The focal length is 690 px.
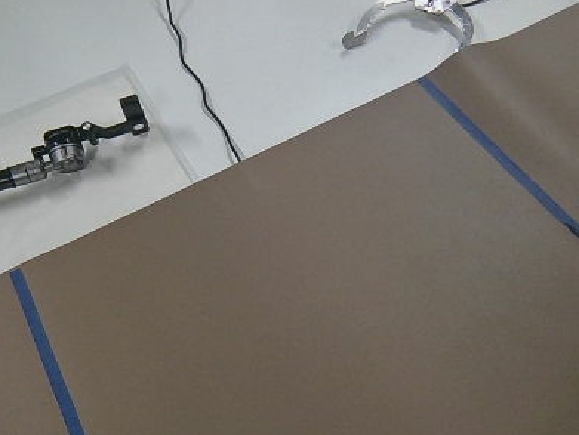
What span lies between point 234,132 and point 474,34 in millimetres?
319

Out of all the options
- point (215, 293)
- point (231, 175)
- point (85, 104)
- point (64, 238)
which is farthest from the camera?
point (85, 104)

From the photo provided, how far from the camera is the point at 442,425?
1.509 feet

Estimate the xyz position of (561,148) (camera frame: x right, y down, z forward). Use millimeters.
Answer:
(231, -58, 596)

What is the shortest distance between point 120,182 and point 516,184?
1.340 ft

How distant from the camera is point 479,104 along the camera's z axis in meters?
0.63

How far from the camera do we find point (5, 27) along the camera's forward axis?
92.7cm

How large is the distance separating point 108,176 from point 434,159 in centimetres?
35.8

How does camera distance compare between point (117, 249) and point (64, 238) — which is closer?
point (117, 249)

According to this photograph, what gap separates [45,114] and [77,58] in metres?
0.10

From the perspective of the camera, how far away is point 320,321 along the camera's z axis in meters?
0.51

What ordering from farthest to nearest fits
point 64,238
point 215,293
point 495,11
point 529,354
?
point 495,11 → point 64,238 → point 215,293 → point 529,354

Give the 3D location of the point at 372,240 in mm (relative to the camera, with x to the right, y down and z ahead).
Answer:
(66, 19, 555)

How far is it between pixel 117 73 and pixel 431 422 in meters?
0.59

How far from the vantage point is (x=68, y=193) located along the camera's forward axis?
74.6 centimetres

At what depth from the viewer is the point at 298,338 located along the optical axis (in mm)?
508

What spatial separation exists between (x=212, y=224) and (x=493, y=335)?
0.789ft

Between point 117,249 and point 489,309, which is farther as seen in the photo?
point 117,249

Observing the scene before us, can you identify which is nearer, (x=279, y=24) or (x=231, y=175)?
(x=231, y=175)

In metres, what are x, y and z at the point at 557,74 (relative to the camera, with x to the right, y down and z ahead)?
(0.245, -0.130, 0.649)

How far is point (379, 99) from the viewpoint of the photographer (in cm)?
64.7

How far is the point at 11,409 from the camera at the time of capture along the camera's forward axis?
49.0 centimetres

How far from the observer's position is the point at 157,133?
790 mm
